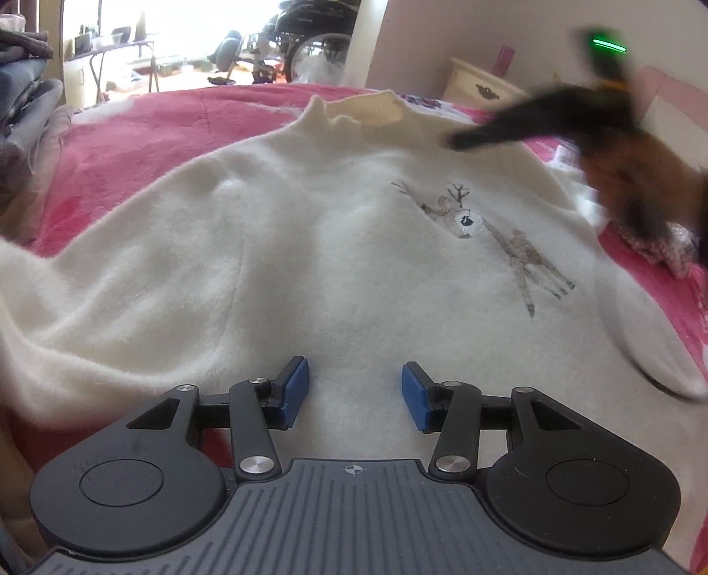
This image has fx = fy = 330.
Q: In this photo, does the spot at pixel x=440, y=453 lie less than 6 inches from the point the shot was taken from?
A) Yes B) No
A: A
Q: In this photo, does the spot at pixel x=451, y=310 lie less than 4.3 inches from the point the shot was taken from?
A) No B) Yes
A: A
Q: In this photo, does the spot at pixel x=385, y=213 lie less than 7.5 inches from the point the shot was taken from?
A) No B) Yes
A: A
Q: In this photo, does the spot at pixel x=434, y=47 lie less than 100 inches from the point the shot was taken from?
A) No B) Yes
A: B
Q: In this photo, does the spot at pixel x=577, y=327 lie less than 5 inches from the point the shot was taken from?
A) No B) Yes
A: A
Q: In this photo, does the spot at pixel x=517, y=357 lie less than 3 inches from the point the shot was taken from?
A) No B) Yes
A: A
